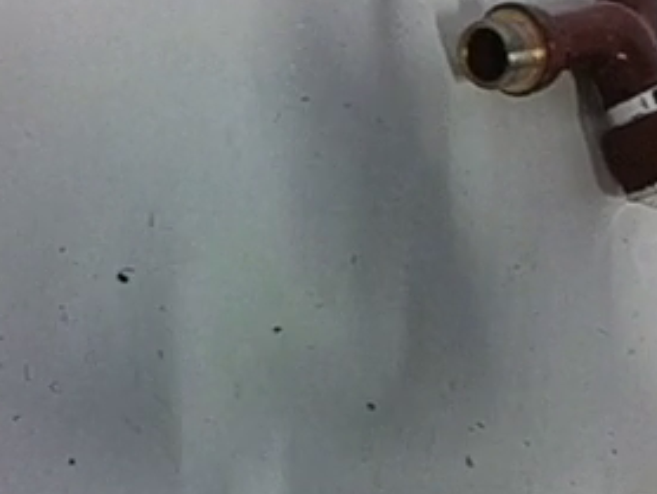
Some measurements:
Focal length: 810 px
> How far does the spot at pixel x=220, y=48 lie from the point of view of this shot? Report lengths in centimetres. Use a full sentence.
In camera coordinates, the spot at pixel x=220, y=48 has a depth of 18.7 cm.
> How far away does the spot at pixel x=147, y=145 sit from the point where this was shot? Report lengths in centimetres. Use a full sentence.
The camera is separated from the spot at pixel x=147, y=145 by 17.4 cm.
> Which is the far one, the spot at pixel x=412, y=275 or the spot at pixel x=632, y=166? Use a full sentence.
Comparing the spot at pixel x=632, y=166 and the spot at pixel x=412, y=275, the more distant object is the spot at pixel x=632, y=166.
> I'd like the distance from the camera to the spot at pixel x=185, y=218. Report lengths in centimetres. Use a full sentence.
The camera's distance to the spot at pixel x=185, y=218 comes out to 17.6 cm.
> From this vantage point, how far off is the spot at pixel x=308, y=429? Report lengths in centimetres. Use a full sentence.
The z-distance from the camera to the spot at pixel x=308, y=429 is 18.7 cm.
> At what distance from the camera does the spot at pixel x=410, y=53 appear? Report lengths in centimetres. Use a full sentence.
Along the camera's viewing axis, the spot at pixel x=410, y=53 is 22.1 cm out.
> What's the spatial distance between the spot at pixel x=410, y=53 and the spot at pixel x=147, y=145? Report lengths in centimetres. Use a full sentence.
A string stretched from the spot at pixel x=410, y=53 to the spot at pixel x=147, y=145 would measure 8.4 cm.
